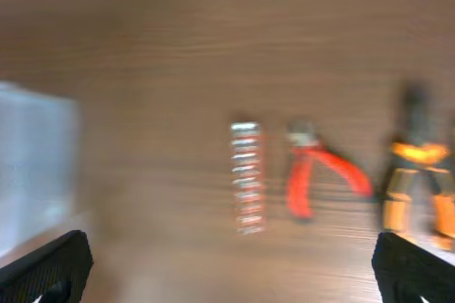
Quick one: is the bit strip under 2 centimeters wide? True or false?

false

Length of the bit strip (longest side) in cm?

~12.6 centimeters

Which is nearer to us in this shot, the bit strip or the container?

the bit strip

